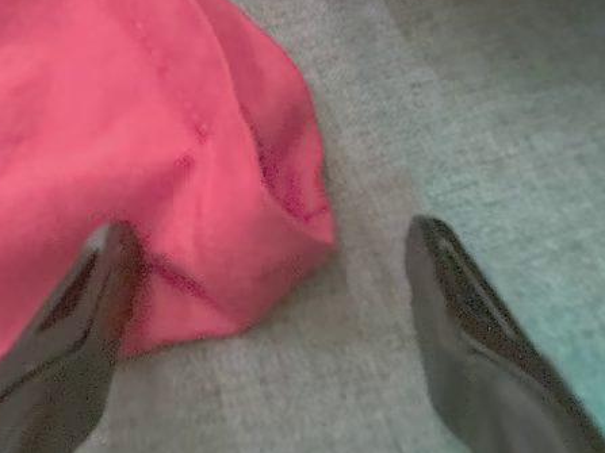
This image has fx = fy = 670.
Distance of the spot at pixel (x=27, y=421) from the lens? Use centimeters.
~7.3 centimeters
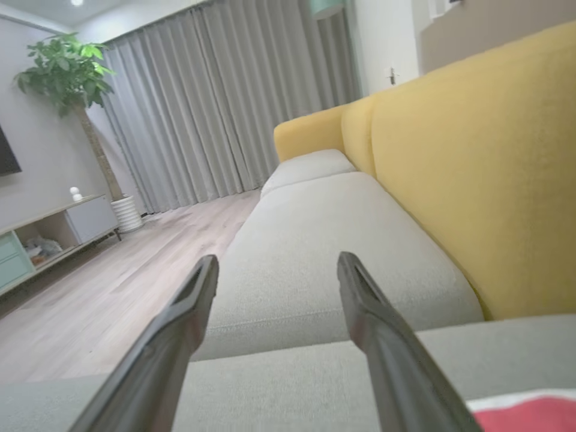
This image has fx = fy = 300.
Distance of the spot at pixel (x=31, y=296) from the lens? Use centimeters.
~194.4 centimeters
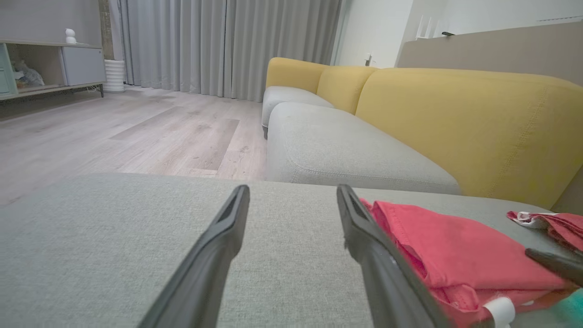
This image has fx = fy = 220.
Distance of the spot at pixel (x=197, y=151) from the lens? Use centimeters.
~139.0 centimeters
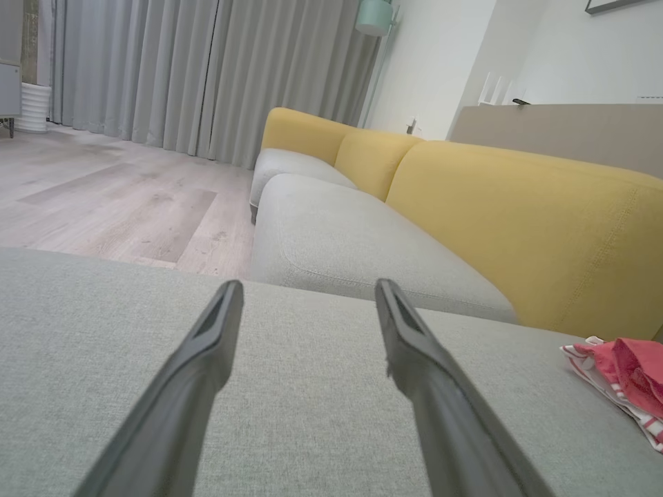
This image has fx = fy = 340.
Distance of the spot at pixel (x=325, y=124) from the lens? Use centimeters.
~277.3 centimeters
